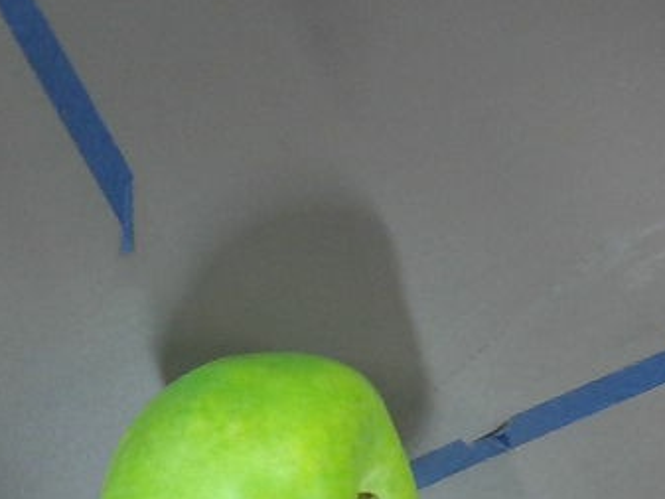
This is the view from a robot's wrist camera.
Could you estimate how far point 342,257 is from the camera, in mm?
259 millimetres

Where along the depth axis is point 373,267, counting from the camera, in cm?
26.0 centimetres

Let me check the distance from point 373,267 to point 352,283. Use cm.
0.8 centimetres

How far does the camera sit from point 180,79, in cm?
25.0 centimetres

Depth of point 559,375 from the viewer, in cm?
26.5 centimetres

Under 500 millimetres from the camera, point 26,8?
yep

